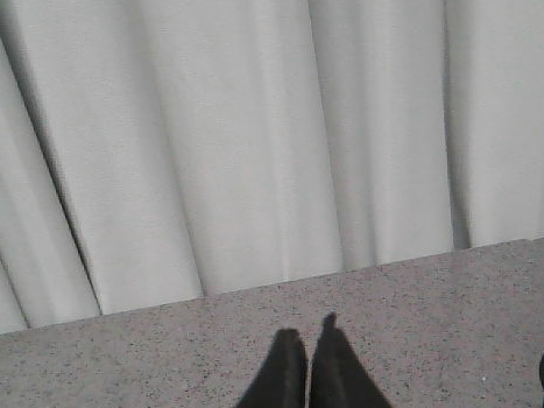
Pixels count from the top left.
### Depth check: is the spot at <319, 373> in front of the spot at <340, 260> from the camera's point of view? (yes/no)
Yes

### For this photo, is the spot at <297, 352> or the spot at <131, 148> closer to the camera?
The spot at <297, 352>

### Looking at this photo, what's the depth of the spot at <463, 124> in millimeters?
Approx. 610 millimeters

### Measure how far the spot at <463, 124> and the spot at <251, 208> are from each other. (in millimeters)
Approx. 246 millimeters

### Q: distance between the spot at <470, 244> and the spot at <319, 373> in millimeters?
Approx. 619 millimeters

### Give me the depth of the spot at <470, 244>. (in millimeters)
Approx. 668 millimeters

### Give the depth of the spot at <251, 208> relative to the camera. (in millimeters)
Approx. 611 millimeters

